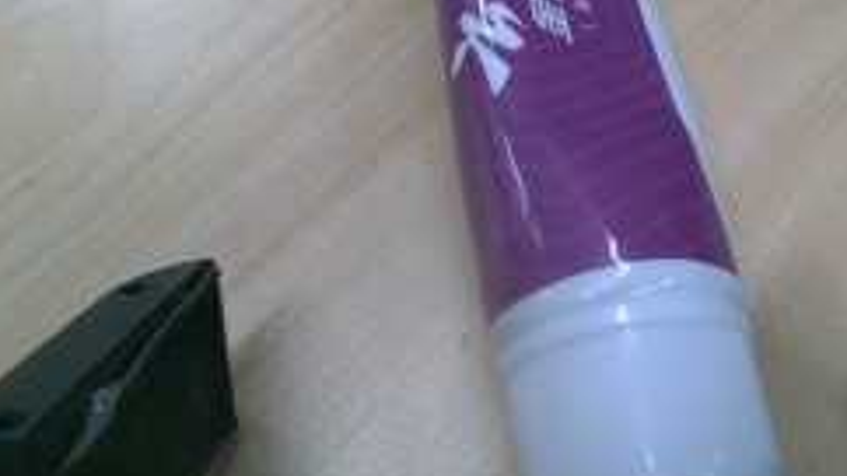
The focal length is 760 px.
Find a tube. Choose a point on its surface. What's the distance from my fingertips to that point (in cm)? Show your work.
Where the fingertips would meet: pixel (541, 299), depth ≈ 11.4 cm
Tube: pixel (617, 309), depth ≈ 8.7 cm
Forward = object depth - fingertip depth = 8.7 - 11.4 = -2.7 cm
Right of the fingertips ≈ 0.7 cm
Down from the fingertips ≈ -0.1 cm
Straight-line distance = √(forward² + right² + down²) = √((-2.7)² + 0.7² + (-0.1)²) = 2.8 cm
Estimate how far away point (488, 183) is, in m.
0.098
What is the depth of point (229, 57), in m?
0.135
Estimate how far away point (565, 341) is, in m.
0.088
